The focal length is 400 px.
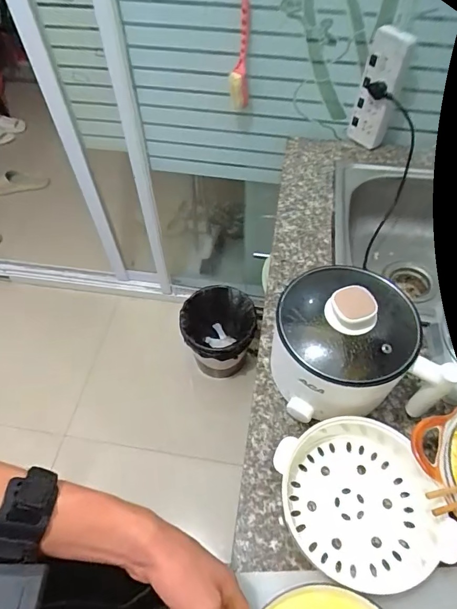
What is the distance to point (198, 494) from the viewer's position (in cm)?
123.9

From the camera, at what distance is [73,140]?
114.3cm

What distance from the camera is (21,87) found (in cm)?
220.5

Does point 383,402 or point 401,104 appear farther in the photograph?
point 401,104

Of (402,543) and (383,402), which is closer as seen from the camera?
(402,543)

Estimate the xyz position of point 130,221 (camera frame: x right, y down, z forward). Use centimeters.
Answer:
(-47.8, -40.4, 193.6)

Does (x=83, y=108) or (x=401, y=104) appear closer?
(x=401, y=104)

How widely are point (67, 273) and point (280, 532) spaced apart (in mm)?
1433

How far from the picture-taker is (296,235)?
0.749 meters

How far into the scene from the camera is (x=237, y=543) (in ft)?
1.506

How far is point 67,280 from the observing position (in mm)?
1648

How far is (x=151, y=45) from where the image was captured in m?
0.870

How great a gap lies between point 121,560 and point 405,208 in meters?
0.855

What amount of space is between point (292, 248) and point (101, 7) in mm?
676

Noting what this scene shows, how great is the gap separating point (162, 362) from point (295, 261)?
953 millimetres

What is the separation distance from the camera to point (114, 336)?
1.615m

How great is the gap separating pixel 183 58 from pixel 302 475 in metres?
0.887

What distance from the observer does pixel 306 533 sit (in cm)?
45.8

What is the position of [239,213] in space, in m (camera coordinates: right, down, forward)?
(0.047, -0.398, 1.753)

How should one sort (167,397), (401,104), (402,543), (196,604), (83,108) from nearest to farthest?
(196,604), (402,543), (401,104), (83,108), (167,397)

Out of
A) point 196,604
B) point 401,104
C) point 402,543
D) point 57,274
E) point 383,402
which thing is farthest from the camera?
point 57,274

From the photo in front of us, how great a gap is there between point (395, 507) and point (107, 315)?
136.7 centimetres

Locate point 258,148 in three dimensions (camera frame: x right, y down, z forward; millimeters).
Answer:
(76, -399, 1018)
